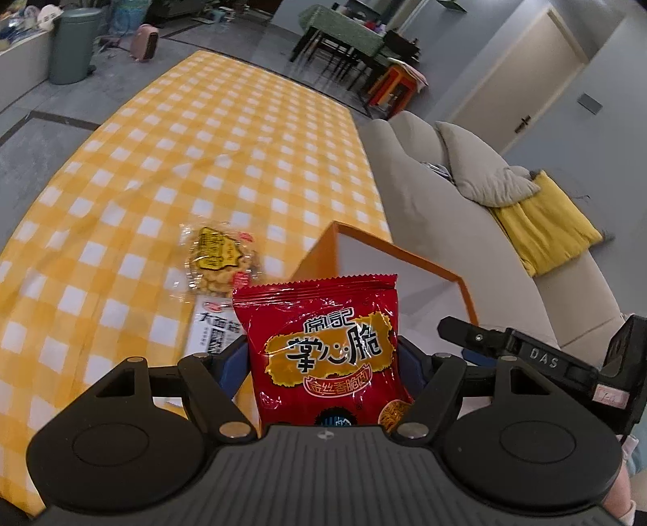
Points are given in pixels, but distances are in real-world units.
direct distance point (255, 207)–point (409, 294) - 25.7 cm
direct distance point (273, 154)–point (533, 200) - 108.6 cm
direct distance point (74, 295)–point (145, 239) - 11.1 cm
point (409, 294) camera depth - 41.7 cm
depth reading for point (533, 200) - 102.7 cm
